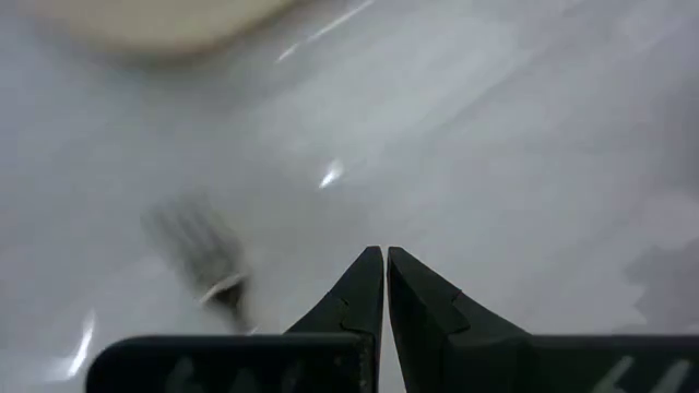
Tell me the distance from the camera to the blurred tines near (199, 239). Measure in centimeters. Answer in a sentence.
The depth is 18.4cm.

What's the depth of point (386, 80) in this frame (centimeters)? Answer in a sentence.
I'd say 20.3cm.

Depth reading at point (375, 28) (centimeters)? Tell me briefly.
Roughly 19.7cm from the viewpoint.

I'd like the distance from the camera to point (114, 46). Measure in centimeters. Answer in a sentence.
It's roughly 16.4cm from the lens.

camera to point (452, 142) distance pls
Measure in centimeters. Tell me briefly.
Depth: 22.0cm.

